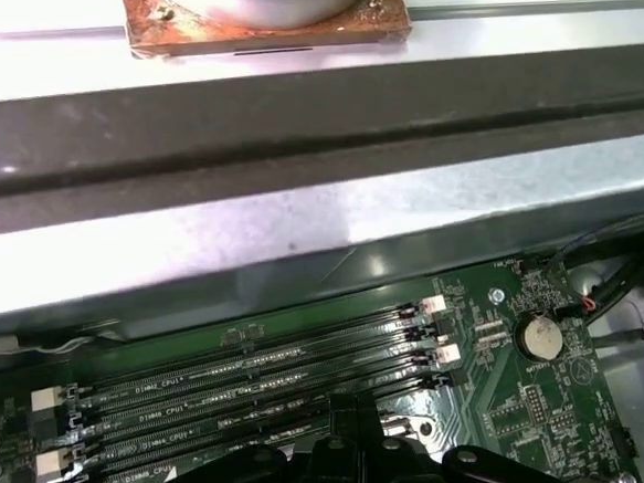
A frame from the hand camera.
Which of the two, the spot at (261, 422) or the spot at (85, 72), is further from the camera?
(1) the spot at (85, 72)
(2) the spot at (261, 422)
(1) the spot at (85, 72)
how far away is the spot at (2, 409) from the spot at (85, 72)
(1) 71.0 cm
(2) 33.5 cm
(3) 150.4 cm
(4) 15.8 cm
(4) 15.8 cm
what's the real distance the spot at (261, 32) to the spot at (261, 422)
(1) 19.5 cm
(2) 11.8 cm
(1) 19.5 cm
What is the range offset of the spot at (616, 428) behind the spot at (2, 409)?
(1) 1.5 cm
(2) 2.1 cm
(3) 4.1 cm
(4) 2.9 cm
(3) 4.1 cm
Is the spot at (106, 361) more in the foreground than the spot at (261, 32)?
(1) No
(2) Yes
(2) Yes
